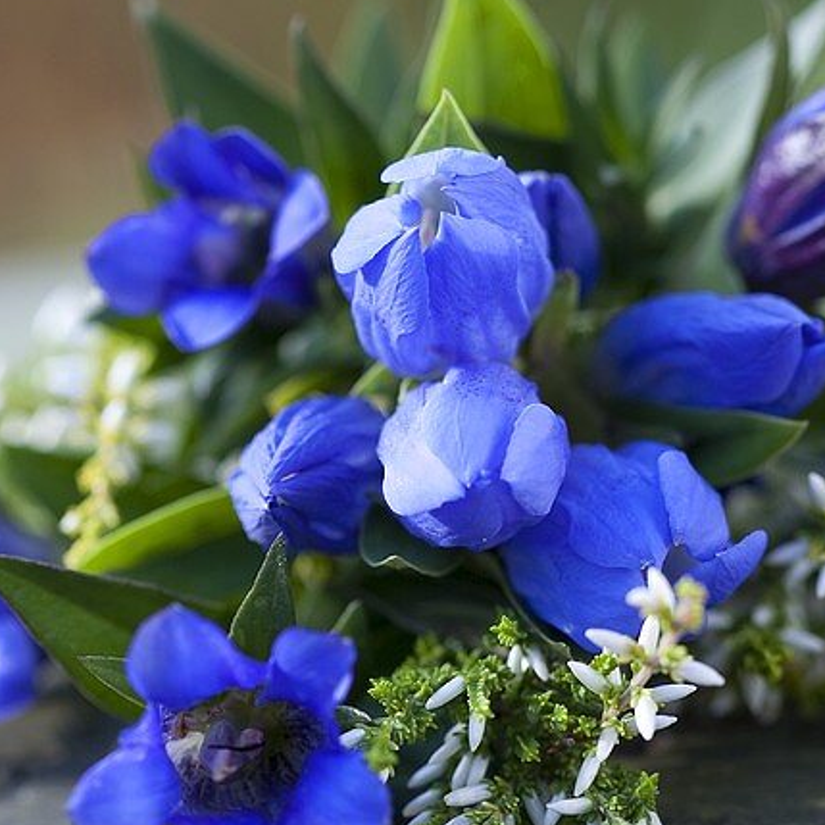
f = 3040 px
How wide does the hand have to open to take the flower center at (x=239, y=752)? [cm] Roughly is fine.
2 cm.
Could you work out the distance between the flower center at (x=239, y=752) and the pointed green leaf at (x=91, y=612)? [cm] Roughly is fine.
3 cm.
